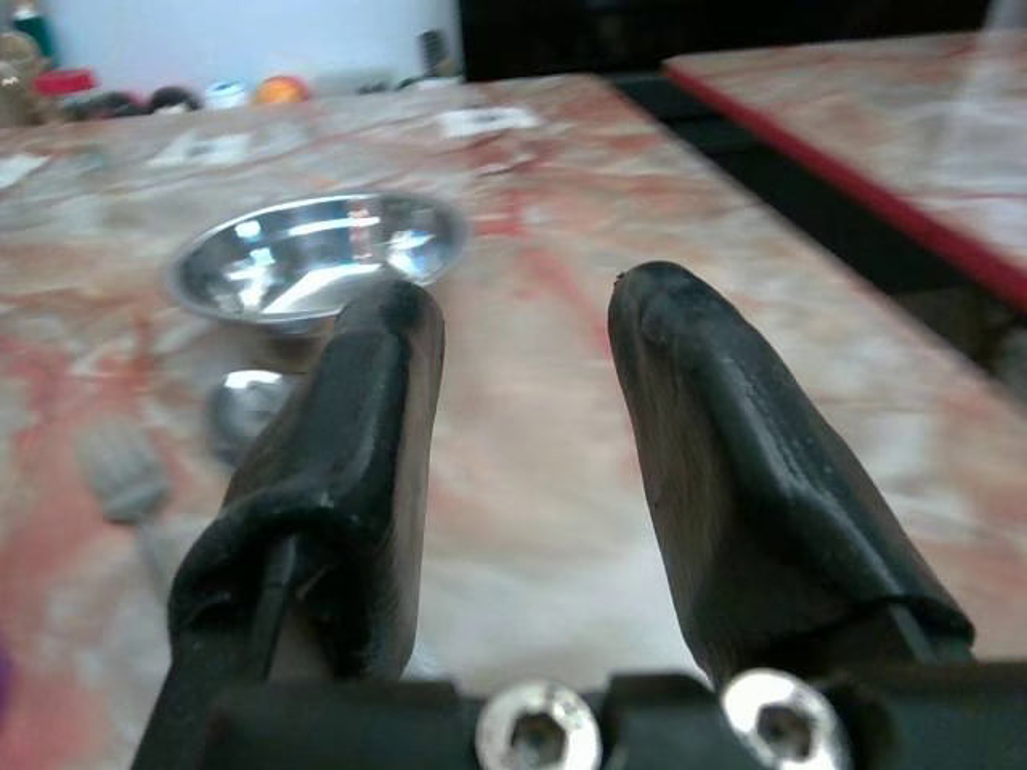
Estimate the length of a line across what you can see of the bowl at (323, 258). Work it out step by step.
True span ≈ 15.1 cm
Opposite edges: (187, 304), (454, 215)
Span in pixels = √((454 − 187)² + (304 − 215)²) = 281 px
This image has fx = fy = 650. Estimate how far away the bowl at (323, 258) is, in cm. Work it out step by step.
Distance = focal length × true span ÷ span in pixels = 650 × 15.1 ÷ 281 = 34.9 cm
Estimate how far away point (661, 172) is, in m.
0.571
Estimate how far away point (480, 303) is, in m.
0.372
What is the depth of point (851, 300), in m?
0.364
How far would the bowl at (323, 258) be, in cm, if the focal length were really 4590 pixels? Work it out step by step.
Distance = focal length × true span ÷ span in pixels = 4590 × 15.1 ÷ 281 = 246.7 cm
